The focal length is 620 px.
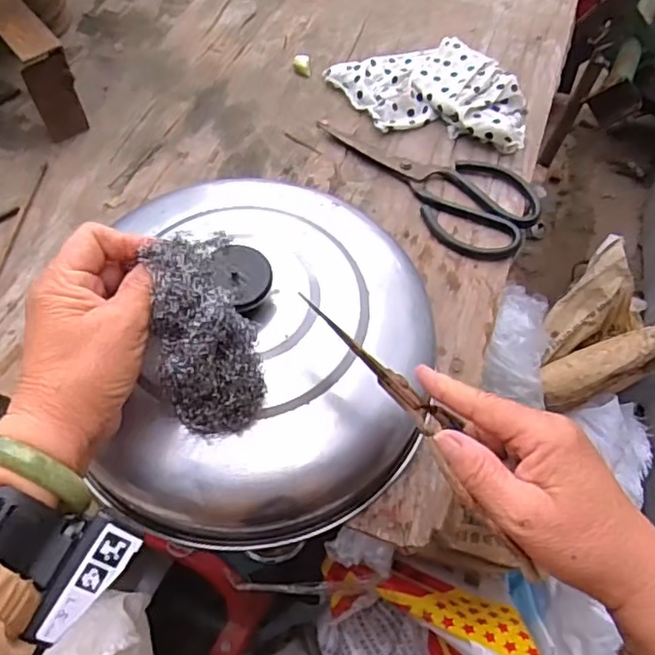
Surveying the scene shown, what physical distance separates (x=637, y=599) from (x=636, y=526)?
0.033 metres

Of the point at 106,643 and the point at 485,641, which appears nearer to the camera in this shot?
the point at 106,643

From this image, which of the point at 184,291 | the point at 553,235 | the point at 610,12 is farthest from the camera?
the point at 553,235

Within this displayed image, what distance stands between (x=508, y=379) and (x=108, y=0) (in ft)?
2.127

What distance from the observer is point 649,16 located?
5.356 feet

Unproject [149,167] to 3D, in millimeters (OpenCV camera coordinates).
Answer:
(-171, -153, 595)

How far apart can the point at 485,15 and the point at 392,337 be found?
1.650 feet

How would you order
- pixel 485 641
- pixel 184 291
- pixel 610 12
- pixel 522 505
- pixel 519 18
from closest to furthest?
pixel 522 505 < pixel 184 291 < pixel 519 18 < pixel 485 641 < pixel 610 12

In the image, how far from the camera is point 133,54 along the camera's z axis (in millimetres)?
677

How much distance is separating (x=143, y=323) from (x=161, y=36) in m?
0.491

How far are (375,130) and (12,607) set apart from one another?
51.0cm

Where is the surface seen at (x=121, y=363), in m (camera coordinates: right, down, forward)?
(-0.109, 0.019, 0.328)

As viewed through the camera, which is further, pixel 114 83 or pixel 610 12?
pixel 610 12

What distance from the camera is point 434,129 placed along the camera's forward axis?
0.634 meters

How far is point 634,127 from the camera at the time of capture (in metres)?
2.096

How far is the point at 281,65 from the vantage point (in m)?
0.676

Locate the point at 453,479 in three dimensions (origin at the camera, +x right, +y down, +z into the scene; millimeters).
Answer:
(64, 78, 317)

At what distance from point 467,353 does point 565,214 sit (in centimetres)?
167.4

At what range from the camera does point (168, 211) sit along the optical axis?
18.54 inches

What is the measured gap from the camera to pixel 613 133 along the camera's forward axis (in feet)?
7.046

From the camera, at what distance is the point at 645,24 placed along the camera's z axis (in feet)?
5.110

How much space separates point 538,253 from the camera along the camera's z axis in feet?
6.402

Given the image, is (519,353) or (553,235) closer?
(519,353)
